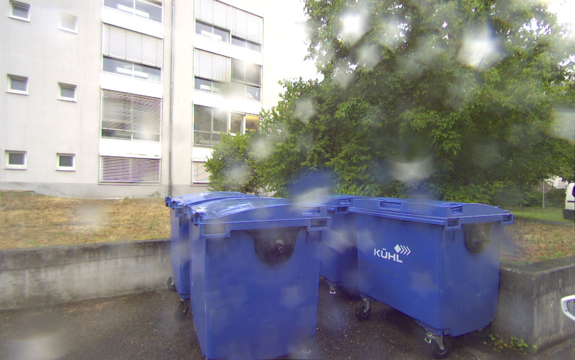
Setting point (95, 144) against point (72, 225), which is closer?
point (72, 225)

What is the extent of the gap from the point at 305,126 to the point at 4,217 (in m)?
6.84

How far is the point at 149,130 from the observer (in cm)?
1551

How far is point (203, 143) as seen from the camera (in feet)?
56.0

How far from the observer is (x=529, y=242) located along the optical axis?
161 inches

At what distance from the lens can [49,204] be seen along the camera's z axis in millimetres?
9161

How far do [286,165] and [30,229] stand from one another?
558 centimetres

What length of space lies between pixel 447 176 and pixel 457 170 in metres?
1.37

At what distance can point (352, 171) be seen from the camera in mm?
7165

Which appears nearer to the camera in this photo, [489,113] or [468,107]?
[468,107]

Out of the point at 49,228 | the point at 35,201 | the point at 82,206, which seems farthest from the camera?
the point at 35,201

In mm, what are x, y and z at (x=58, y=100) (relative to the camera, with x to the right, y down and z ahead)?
(-10397, -3536, 13244)

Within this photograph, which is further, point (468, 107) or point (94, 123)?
point (94, 123)

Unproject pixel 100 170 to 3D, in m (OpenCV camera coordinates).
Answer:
(-9.10, -0.53, 14.16)

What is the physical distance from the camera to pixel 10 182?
12390 millimetres

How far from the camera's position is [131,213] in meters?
7.46

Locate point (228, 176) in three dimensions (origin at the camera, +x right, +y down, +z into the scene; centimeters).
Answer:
(-270, -24, 1291)

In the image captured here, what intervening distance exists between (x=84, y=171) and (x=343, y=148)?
42.0 ft

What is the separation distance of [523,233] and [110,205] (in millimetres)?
11033

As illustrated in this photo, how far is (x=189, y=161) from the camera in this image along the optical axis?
651 inches

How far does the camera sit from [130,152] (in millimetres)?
14764

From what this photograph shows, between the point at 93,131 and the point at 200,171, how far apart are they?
17.6ft

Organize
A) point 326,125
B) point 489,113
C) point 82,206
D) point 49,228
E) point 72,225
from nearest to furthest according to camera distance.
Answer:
point 49,228, point 72,225, point 489,113, point 326,125, point 82,206
